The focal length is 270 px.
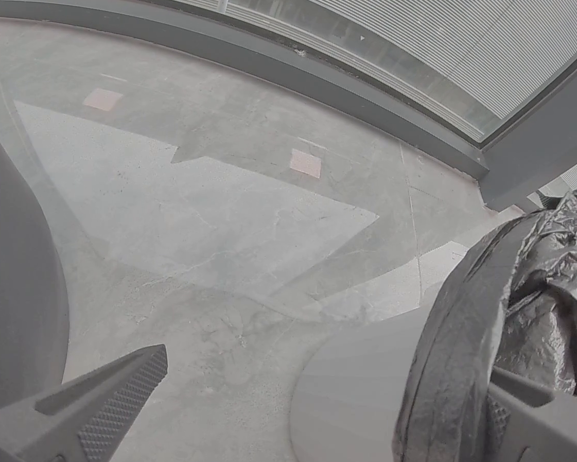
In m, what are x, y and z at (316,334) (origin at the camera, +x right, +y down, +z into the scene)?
(0.030, 0.111, 0.277)

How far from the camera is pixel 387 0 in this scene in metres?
0.342

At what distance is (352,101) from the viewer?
1.482 feet

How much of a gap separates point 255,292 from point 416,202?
344mm

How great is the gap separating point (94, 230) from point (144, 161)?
0.327ft

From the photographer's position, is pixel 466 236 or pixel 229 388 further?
pixel 466 236

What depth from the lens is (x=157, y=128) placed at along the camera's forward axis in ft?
1.016

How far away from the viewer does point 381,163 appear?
0.457 m

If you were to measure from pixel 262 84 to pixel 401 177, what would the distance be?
0.986 feet

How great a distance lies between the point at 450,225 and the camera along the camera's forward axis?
471mm

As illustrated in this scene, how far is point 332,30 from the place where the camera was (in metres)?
0.404

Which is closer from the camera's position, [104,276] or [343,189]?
[104,276]

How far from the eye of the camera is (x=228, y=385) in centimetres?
22.0

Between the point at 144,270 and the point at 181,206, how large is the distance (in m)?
0.080

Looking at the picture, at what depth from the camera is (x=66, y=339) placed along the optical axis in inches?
7.09

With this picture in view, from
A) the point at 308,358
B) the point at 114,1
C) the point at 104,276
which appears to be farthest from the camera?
the point at 114,1

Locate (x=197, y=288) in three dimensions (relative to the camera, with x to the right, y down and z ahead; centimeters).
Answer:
(-8.7, 5.6, 24.8)

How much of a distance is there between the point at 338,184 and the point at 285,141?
0.102 metres

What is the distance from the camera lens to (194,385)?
8.24 inches

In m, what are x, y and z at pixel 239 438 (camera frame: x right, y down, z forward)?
(-0.043, 0.185, 0.202)

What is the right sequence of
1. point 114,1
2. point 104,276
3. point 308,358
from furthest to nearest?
point 114,1 > point 308,358 > point 104,276

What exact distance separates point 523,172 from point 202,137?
63.1cm

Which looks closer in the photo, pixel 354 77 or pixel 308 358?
pixel 308 358
